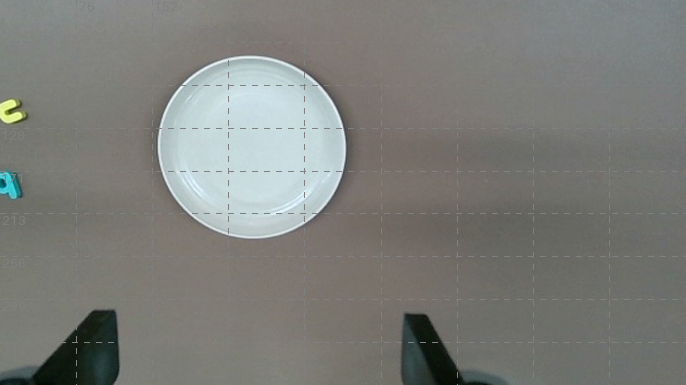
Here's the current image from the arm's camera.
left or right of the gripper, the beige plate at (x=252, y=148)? I'm going with left.
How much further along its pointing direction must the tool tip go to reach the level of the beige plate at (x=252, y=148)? About 37.4 cm, forward only.
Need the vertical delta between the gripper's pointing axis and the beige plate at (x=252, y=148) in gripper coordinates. Looks like 1.7 cm up.
